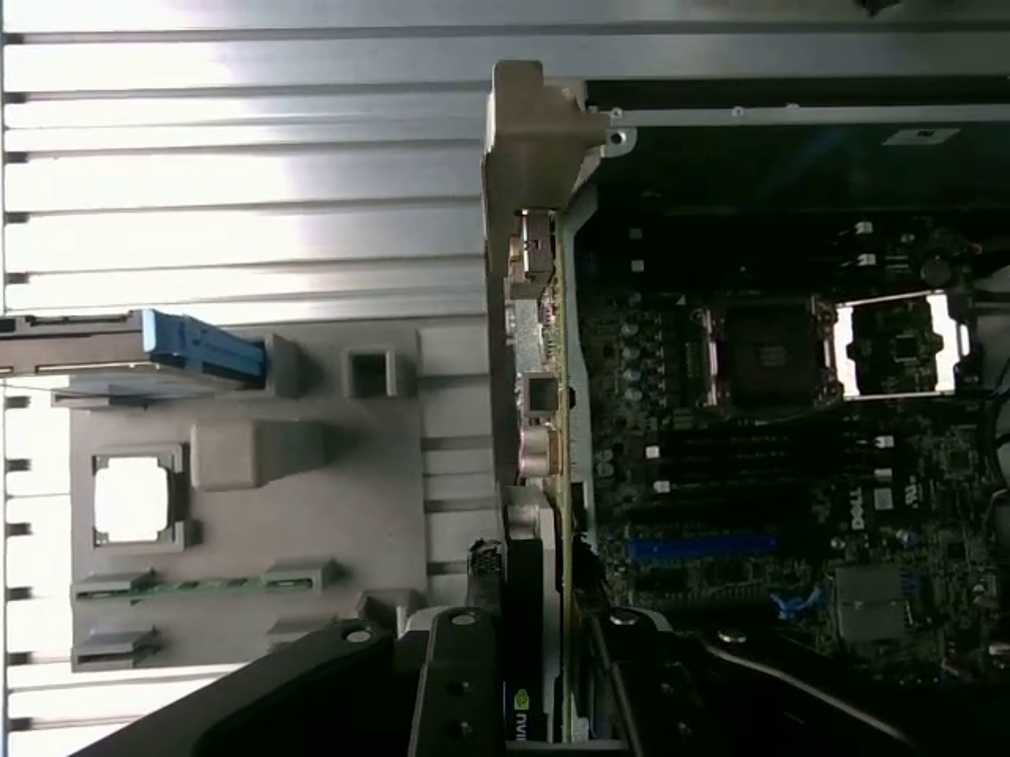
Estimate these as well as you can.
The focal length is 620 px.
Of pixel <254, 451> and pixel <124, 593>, pixel <254, 451> is higher.
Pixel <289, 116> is 0.0 cm above the tabletop.
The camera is 40.3 cm above the tabletop.
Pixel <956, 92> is 16.2 cm above the tabletop.
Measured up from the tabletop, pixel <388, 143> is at 0.0 cm.
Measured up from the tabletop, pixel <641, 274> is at 1.6 cm.
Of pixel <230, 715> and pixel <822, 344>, pixel <822, 344> is lower.
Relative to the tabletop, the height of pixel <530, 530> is 26.4 cm.
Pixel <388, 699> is 30.1 cm above the tabletop.
